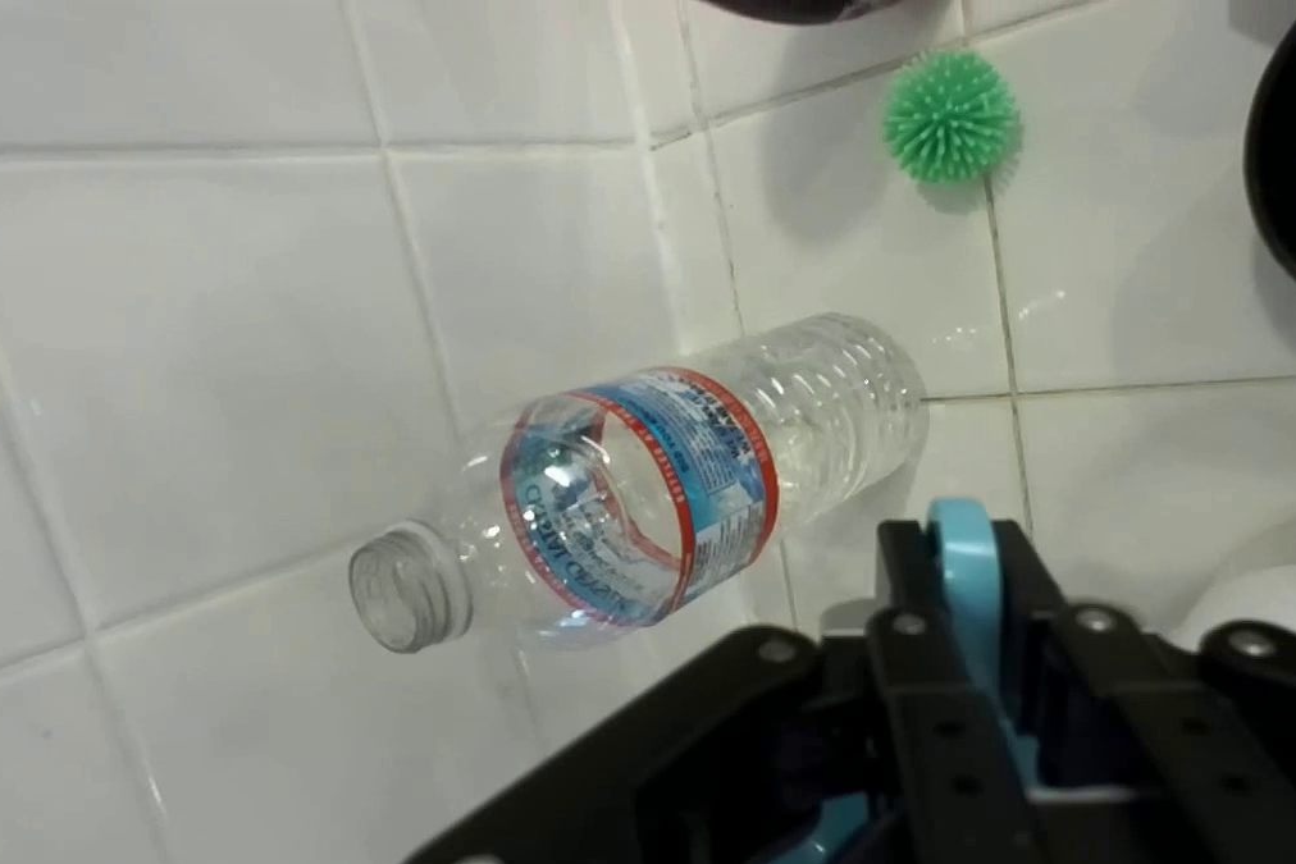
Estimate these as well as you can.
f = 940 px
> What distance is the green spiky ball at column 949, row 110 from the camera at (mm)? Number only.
271
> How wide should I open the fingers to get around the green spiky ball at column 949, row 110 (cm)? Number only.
3.9
